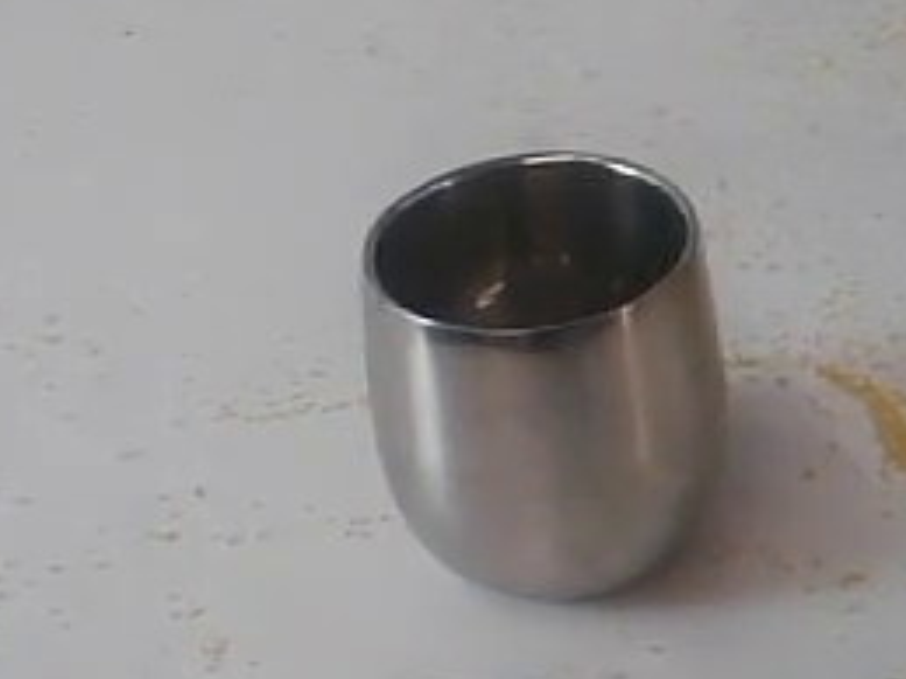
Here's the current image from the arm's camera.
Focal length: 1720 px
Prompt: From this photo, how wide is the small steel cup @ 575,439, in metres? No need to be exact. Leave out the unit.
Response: 0.07

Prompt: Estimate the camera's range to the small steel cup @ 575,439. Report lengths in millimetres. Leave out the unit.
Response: 316

